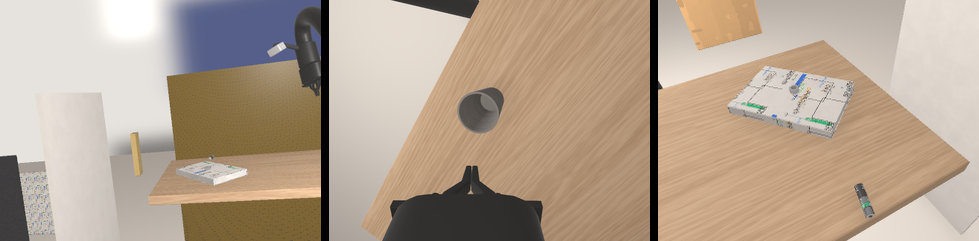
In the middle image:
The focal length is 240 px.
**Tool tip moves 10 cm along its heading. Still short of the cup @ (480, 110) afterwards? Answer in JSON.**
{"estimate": true}

